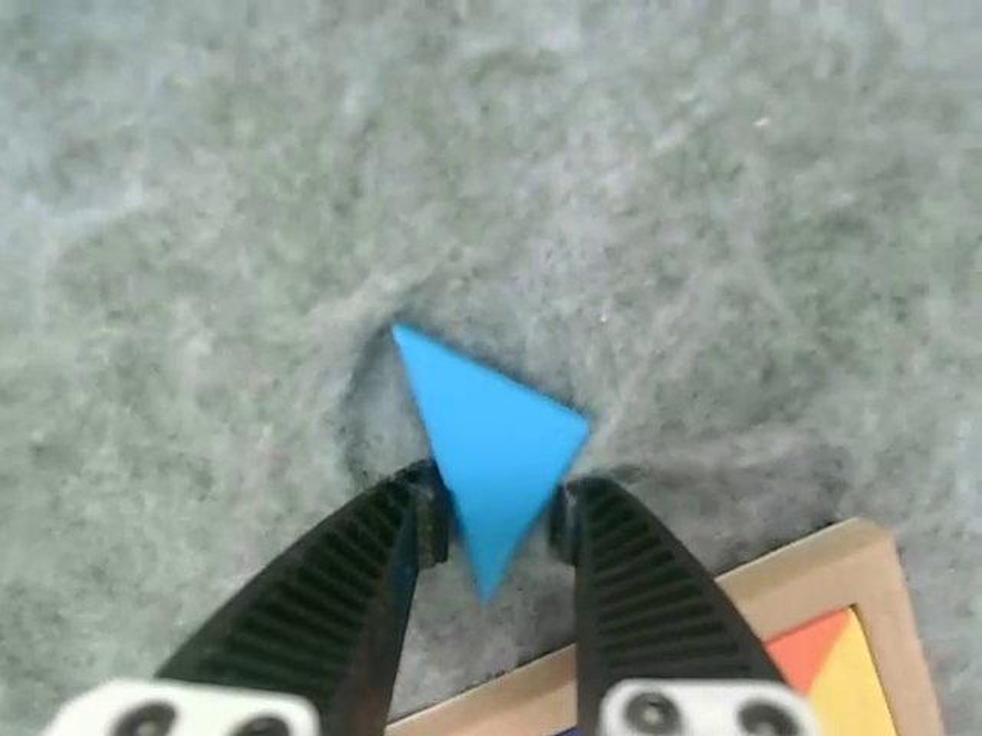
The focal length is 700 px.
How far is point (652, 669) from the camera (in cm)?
8.1
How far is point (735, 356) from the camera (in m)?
0.12
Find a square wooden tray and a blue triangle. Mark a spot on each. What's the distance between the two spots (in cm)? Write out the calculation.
Square wooden tray: at (798, 572), depth ≈ 12.4 cm
Blue triangle: at (488, 437), depth ≈ 11.0 cm
Difference in the image plane ≈ 6.1 cm
Depth difference = 12.4 - 11.0 = 1.4 cm
Total distance = √(difference in the image plane² + depth difference²) = √(6.1² + 1.4²) = 6.3 cm
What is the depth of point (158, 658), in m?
0.12
